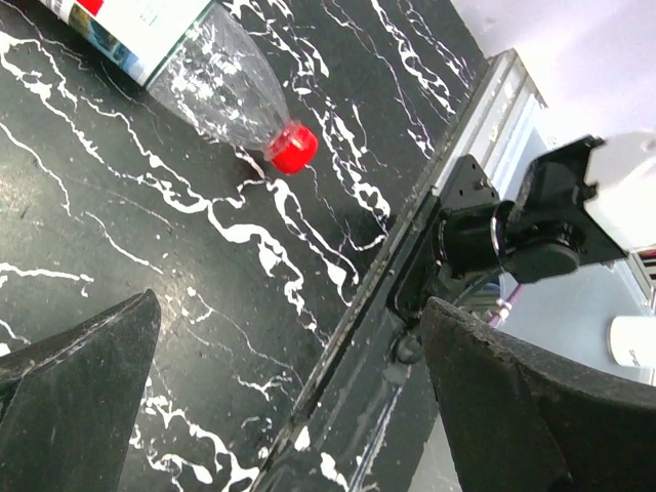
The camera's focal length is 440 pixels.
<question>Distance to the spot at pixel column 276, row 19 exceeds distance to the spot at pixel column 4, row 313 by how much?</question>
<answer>The spot at pixel column 276, row 19 is farther by 5 inches.</answer>
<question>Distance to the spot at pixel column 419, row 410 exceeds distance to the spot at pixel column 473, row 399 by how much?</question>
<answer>The spot at pixel column 419, row 410 is farther by 11 inches.</answer>
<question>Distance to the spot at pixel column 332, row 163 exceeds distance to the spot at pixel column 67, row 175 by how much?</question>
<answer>The spot at pixel column 332, row 163 is farther by 5 inches.</answer>
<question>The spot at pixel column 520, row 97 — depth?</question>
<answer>Its depth is about 22 inches.</answer>
